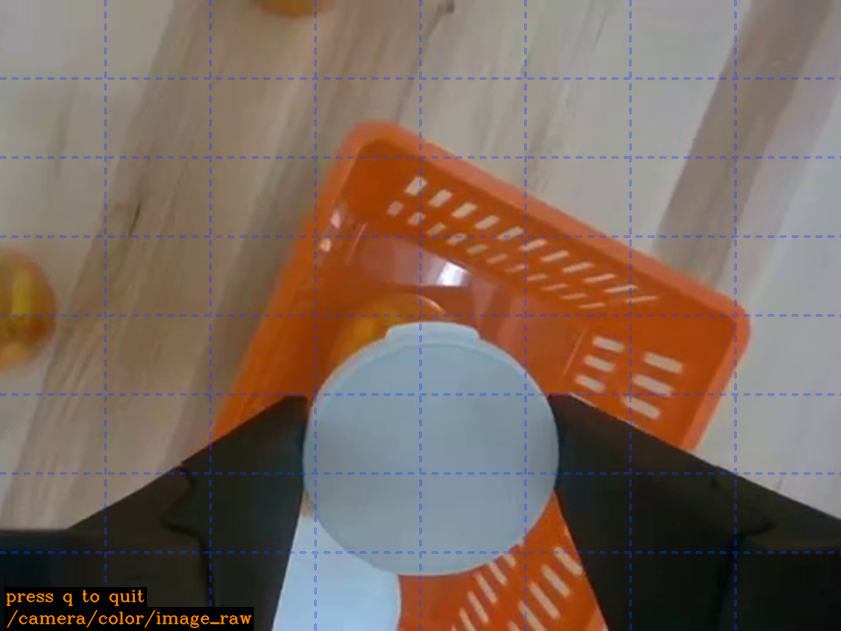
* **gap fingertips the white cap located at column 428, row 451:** 12 mm
